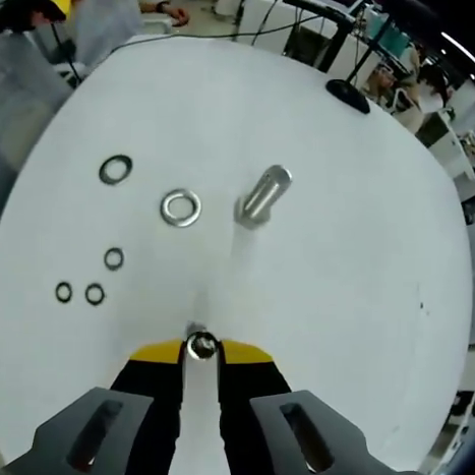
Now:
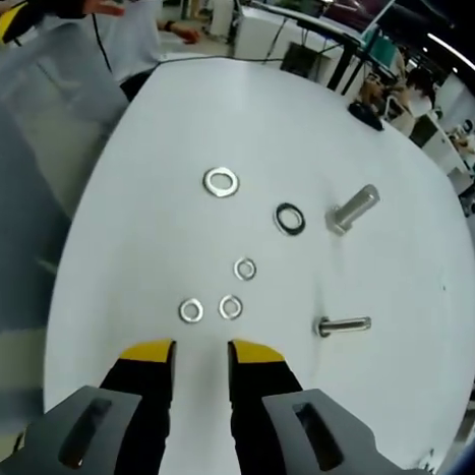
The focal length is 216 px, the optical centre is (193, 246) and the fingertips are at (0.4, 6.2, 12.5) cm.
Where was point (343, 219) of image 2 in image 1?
[255, 209]
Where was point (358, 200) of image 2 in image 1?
[267, 186]
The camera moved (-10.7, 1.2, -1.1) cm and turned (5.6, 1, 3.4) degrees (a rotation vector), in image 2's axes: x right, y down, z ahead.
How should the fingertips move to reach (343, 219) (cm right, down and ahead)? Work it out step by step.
Match in image 1: (255, 209)
Lens distortion: too large to triangulate
Estimated depth ≈ 17.7 cm
Right of the camera ≈ 14.9 cm
Down from the camera ≈ -2.8 cm
From the fingertips = (right, down, depth) − fingertips = (14.9, -2.8, 17.7) − (0.4, 6.2, 12.5) = (14.5, -9.0, 5.2) cm
Is that point where the fingertips would close? no
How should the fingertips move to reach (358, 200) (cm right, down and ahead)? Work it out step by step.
Match in image 1: (267, 186)
Lens distortion: too large to triangulate
Estimated depth ≈ 15.1 cm
Right of the camera ≈ 14.9 cm
Down from the camera ≈ -4.2 cm
From the fingertips = (right, down, depth) − fingertips = (14.9, -4.2, 15.1) − (0.4, 6.2, 12.5) = (14.5, -10.4, 2.6) cm
Is that point where the fingertips would close? no
